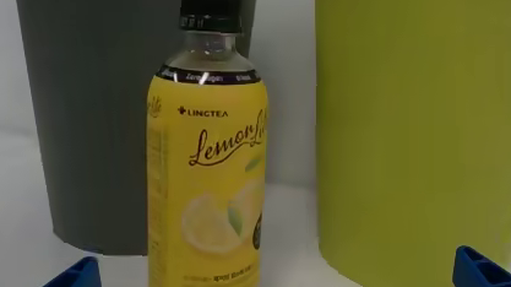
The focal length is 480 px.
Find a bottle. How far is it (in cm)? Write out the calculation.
Pixel: (206, 123)
Endpoints: (147, 180), (264, 180)
Span in pixels = 264 - 147 = 117 px
True span ≈ 6.0 cm
Distance = focal length · true span / span in pixels = 480 · 6.0 / 117 = 24.6 cm
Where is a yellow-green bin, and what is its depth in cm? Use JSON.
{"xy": [427, 115], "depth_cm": 30.5}
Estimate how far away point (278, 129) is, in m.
0.55
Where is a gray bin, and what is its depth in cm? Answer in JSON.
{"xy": [92, 44], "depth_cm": 32.9}
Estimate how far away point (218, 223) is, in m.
0.24
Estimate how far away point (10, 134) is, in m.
0.67
